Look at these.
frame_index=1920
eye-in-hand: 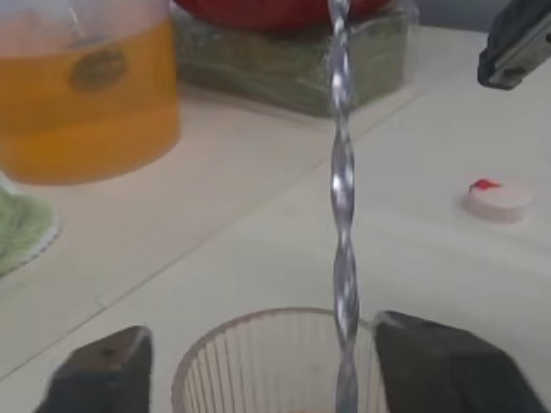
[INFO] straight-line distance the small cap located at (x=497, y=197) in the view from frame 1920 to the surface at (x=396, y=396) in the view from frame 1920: 36.7cm
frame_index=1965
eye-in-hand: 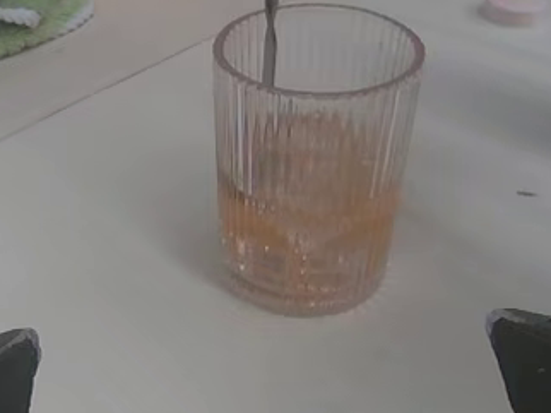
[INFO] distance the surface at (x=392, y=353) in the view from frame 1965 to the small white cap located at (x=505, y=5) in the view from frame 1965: 30.8cm
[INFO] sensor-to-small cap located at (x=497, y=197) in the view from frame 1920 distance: 43.7cm
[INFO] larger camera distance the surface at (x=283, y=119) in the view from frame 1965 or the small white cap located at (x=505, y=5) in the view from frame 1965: The small white cap located at (x=505, y=5) in the view from frame 1965
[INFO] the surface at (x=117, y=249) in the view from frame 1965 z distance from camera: 28.7cm
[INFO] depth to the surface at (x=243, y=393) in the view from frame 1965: 22.7cm
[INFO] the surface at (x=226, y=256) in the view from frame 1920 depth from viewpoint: 41.1cm
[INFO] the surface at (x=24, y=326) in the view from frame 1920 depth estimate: 35.8cm
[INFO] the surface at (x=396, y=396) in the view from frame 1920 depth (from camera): 9.1cm
